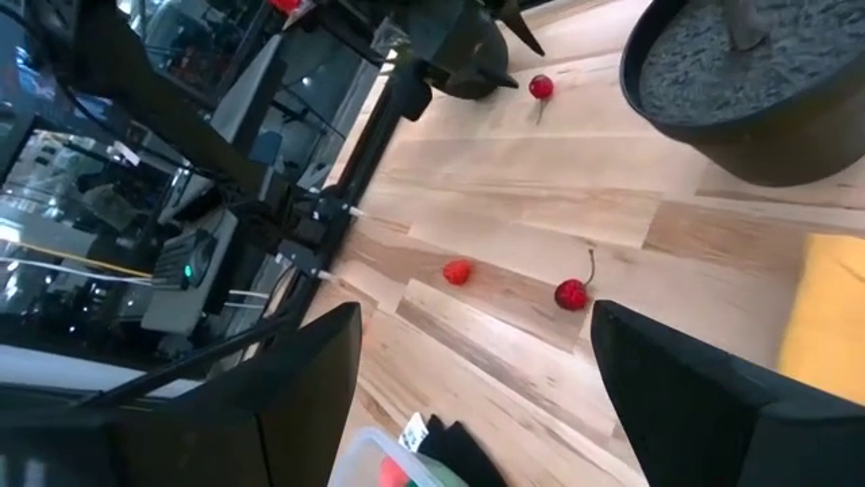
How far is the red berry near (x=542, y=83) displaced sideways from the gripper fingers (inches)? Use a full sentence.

The off-center distance of the red berry near (x=542, y=83) from the gripper centerline is 3.5 inches right.

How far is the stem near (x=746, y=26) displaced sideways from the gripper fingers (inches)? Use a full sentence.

The off-center distance of the stem near (x=746, y=26) from the gripper centerline is 5.2 inches right.

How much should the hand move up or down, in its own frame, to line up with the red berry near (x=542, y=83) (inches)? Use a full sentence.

The up/down move of the end effector in its own frame that lines it up with the red berry near (x=542, y=83) is 2.1 inches up.

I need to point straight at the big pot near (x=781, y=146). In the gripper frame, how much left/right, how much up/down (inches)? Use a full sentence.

The sideways and vertical offset from the gripper's axis to the big pot near (x=781, y=146) is 5.8 inches right and 1.1 inches up.

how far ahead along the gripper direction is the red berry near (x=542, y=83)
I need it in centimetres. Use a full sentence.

Counting only the direction the gripper points, the red berry near (x=542, y=83) is ahead of the jaw tips by 36.9 centimetres.

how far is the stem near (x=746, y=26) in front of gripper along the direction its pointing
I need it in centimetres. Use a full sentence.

The remaining forward travel before the fingers are even with the stem near (x=746, y=26) is 13.1 centimetres.

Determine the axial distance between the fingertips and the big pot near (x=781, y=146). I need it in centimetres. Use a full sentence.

The fingertips would come level with the big pot near (x=781, y=146) after a forward move of 11.2 centimetres.

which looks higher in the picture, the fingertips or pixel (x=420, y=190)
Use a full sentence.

Pixel (x=420, y=190) is higher in the picture.

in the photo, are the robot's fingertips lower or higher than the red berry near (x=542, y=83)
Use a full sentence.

The robot's fingertips are lower in the photo.

